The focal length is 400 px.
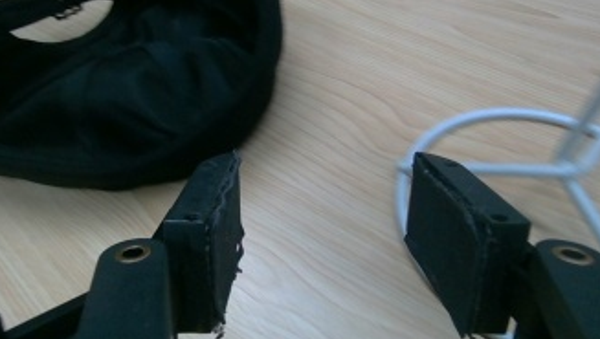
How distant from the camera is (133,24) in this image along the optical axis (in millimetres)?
279

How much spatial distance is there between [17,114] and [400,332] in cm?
23.7

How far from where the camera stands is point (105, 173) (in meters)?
0.19

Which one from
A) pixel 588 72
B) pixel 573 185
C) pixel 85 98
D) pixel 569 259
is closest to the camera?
pixel 569 259

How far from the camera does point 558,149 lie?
20.9cm

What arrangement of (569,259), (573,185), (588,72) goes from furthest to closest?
(588,72), (573,185), (569,259)

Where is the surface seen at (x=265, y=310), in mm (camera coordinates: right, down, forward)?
(-15, 58, 166)

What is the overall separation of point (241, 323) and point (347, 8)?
0.25 metres

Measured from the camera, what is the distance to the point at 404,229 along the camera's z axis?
18.3 cm

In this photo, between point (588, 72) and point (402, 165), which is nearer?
point (402, 165)

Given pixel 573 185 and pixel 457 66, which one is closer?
pixel 573 185

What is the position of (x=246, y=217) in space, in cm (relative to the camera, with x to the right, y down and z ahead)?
(-2.6, 2.3, 19.5)

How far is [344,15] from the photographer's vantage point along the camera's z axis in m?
0.30

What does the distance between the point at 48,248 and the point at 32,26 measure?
235 millimetres

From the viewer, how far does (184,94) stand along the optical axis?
224 mm

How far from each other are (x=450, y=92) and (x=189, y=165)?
0.522 ft

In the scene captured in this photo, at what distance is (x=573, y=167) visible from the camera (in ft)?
0.66

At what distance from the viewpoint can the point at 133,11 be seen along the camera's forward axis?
28.1 centimetres

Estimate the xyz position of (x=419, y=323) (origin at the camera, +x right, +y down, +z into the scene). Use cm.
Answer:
(4.7, 6.0, 15.9)

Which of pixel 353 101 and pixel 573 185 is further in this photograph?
pixel 353 101

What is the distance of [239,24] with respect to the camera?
0.26m

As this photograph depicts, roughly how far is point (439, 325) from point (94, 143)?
197 millimetres

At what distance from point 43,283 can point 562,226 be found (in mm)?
236
